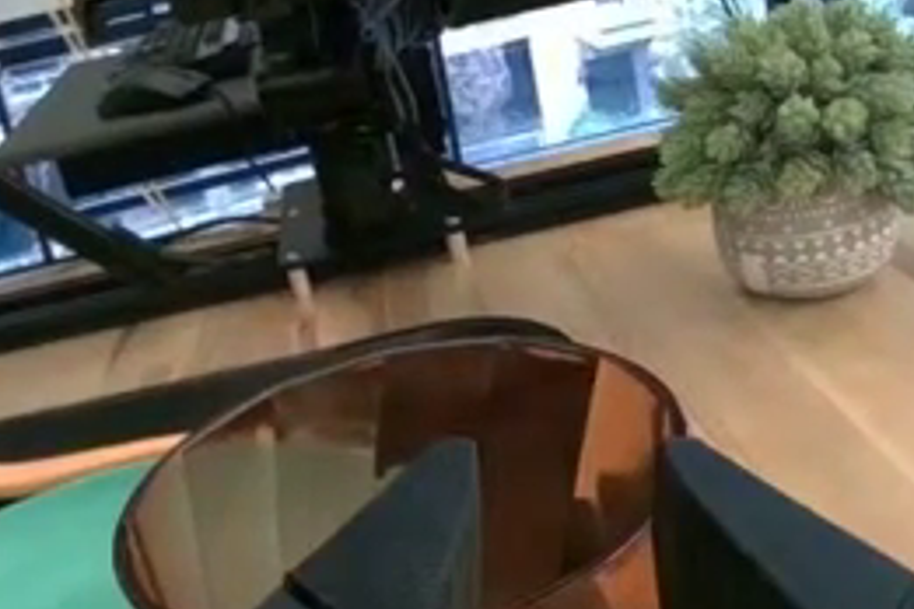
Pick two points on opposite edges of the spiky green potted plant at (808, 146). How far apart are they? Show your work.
True size ≈ 14.5 cm
Edges: (797, 297), (819, 4)
Apparent size = √((819 − 797)² + (297 − 4)²) = 294 px
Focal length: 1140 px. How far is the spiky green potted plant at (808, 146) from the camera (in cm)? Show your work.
Distance from the camera = focal length × true size / apparent size = 1140 × 14.5 / 294 = 56.2 cm
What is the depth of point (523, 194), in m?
0.808
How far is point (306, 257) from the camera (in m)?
0.744
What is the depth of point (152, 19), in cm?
58.2
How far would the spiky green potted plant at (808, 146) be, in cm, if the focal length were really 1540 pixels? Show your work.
Distance from the camera = focal length × true size / apparent size = 1540 × 14.5 / 294 = 76.0 cm
